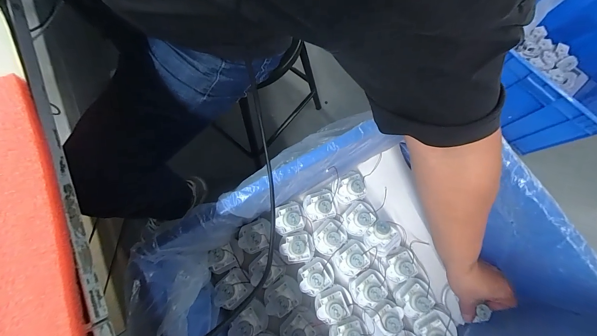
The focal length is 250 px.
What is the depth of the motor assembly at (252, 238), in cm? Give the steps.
Edges: (254, 221), (254, 253)
Actual size: about 6.2 cm
Size in pixels = 253 - 221 = 32 px
Depth = focal length * actual size / size in pixels = 250 * 6.2 / 32 = 48.4 cm
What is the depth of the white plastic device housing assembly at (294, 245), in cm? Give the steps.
Edges: (278, 249), (314, 248)
Actual size: about 6.9 cm
Size in pixels = sqrt((314 - 278)^2 + (249 - 248)^2) = 36 px
Depth = focal length * actual size / size in pixels = 250 * 6.9 / 36 = 47.9 cm
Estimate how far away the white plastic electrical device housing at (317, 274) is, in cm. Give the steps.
Edges: (299, 287), (332, 266)
Actual size: about 7.2 cm
Size in pixels = sqrt((332 - 299)^2 + (287 - 266)^2) = 39 px
Depth = focal length * actual size / size in pixels = 250 * 7.2 / 39 = 46.2 cm
